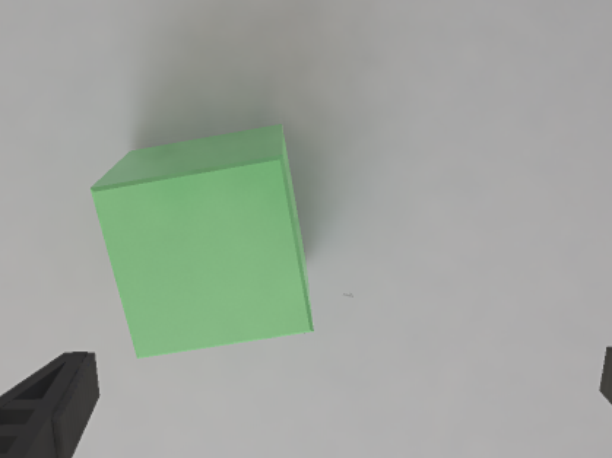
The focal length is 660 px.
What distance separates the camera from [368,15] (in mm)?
196

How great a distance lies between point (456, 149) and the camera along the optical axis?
8.25 inches

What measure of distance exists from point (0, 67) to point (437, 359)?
17.2 centimetres

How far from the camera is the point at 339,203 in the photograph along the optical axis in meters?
0.214

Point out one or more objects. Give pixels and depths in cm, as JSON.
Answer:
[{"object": "cube", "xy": [206, 242], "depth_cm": 16.5}]

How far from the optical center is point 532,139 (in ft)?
0.688

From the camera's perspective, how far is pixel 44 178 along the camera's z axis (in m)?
0.207

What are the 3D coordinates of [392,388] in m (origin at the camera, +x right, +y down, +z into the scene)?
(0.031, 0.057, 0.236)

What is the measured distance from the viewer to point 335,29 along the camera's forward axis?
19.7cm

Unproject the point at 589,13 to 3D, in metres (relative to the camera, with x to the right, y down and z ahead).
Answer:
(0.083, -0.063, 0.199)

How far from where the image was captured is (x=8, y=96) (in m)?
0.199

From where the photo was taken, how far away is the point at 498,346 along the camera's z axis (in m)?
0.232

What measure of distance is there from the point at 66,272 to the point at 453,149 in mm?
133

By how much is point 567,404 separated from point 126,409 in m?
0.159
